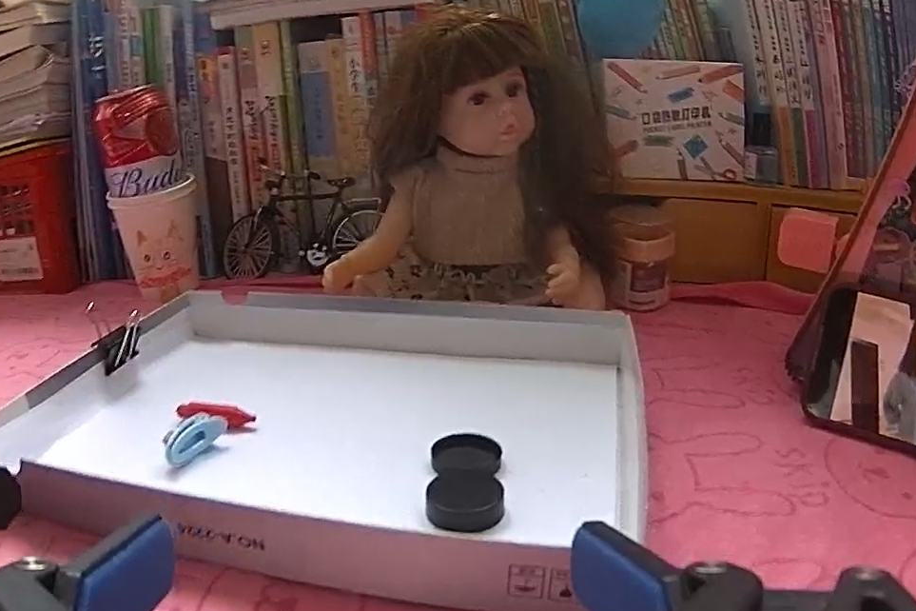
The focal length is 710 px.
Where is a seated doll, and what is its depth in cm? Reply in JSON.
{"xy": [490, 154], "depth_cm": 47.6}
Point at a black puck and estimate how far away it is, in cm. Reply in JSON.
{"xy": [463, 502], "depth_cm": 28.6}
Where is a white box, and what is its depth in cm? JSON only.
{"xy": [347, 386], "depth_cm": 41.7}
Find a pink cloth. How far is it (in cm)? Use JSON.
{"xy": [759, 489], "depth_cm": 29.4}
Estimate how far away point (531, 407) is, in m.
0.38
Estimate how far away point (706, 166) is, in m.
0.52
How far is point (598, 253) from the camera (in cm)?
49.4
